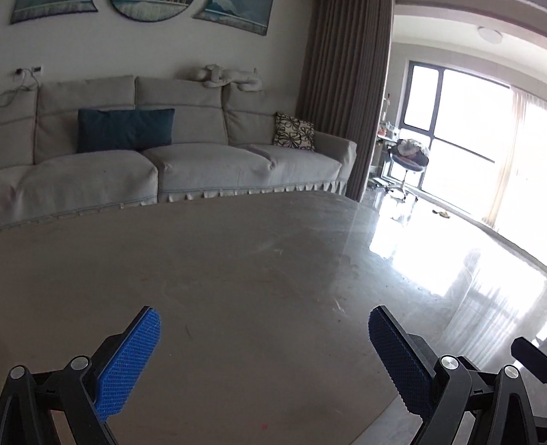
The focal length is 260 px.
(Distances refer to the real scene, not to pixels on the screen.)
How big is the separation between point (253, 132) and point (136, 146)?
1.018 m

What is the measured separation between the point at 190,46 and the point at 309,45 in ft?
4.615

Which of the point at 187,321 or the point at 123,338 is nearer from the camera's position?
the point at 123,338

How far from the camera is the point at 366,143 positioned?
2237 millimetres

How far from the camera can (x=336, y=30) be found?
2.144 meters

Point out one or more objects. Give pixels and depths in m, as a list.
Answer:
- grey sofa [94, 169]: 0.976 m
- teal cushion [126, 130]: 1.320 m
- grey table [220, 261]: 0.469 m

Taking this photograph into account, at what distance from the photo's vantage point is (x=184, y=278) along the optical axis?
40.6cm

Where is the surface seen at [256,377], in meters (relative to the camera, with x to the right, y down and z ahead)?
(-0.018, 0.180, 0.262)

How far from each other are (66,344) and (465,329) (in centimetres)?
67.8

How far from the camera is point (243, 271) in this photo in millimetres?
454

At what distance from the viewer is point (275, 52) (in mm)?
2257

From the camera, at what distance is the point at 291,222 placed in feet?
2.273

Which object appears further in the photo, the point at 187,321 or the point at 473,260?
the point at 473,260

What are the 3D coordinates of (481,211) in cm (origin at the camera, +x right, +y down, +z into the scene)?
(316.1, -22.8, 294.8)

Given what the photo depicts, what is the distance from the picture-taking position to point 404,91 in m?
3.464

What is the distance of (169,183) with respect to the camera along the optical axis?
122.9 centimetres

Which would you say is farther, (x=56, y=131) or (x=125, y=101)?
(x=125, y=101)

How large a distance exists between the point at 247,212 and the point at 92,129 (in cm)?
122.3
